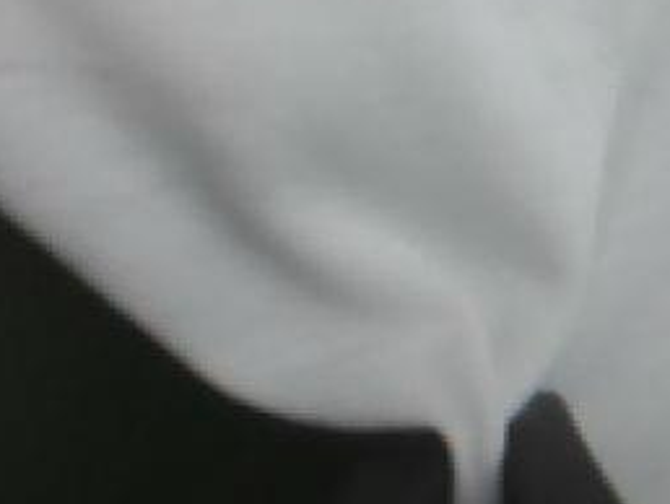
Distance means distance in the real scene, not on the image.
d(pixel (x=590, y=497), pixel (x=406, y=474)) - 1.4 cm
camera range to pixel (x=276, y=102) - 11.4 cm
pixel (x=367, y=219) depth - 11.9 cm
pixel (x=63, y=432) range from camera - 13.9 cm
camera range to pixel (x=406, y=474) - 10.0 cm
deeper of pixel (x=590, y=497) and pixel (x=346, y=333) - Pixel (x=346, y=333)
